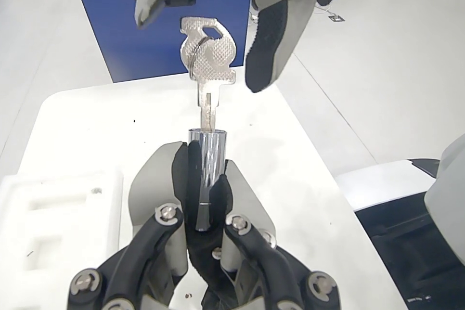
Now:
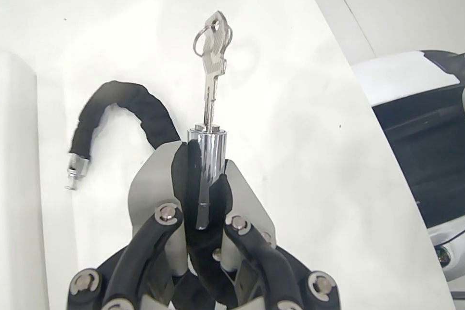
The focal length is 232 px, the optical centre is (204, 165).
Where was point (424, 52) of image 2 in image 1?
[412, 160]
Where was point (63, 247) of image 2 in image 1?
hidden
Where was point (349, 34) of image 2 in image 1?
[349, 143]
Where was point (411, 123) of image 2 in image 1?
[410, 221]
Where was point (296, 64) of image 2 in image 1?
[297, 179]
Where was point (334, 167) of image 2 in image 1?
[329, 253]
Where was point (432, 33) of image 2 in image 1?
[425, 141]
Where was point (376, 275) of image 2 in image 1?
out of view
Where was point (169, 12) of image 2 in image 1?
hidden
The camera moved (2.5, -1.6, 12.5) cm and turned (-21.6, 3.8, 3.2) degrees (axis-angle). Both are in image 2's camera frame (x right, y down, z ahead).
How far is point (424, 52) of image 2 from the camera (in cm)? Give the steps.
In image 1: (412, 160)
Lens distortion: too large to triangulate
Estimated depth ≈ 61.8 cm
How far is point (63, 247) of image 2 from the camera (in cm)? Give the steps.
In image 1: hidden, so can't triangulate
Estimated depth ≈ 22.4 cm
